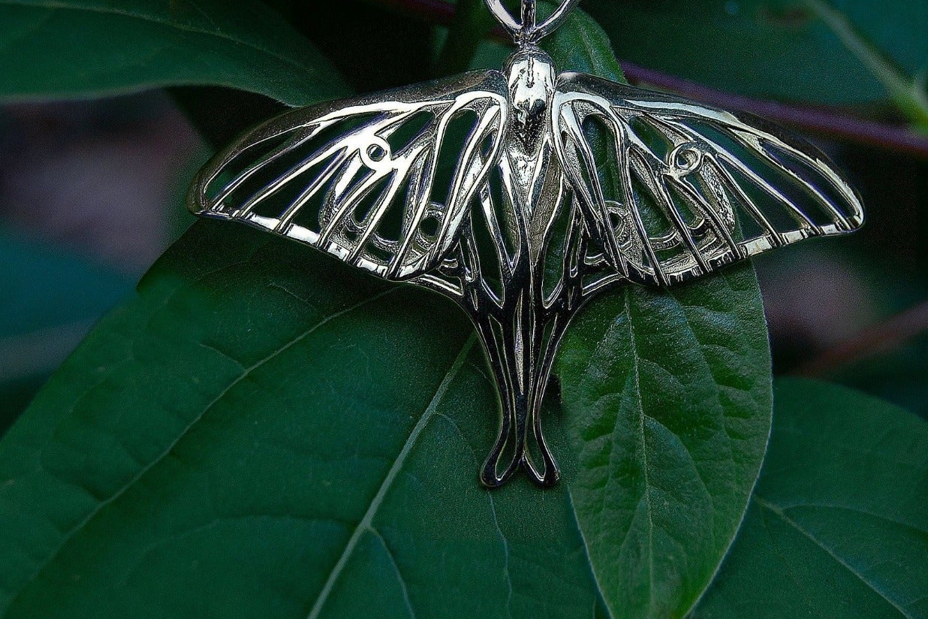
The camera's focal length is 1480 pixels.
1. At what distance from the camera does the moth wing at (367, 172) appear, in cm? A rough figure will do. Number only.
11
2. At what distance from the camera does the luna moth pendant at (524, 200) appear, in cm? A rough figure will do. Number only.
11
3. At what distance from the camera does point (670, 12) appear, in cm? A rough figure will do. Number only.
14
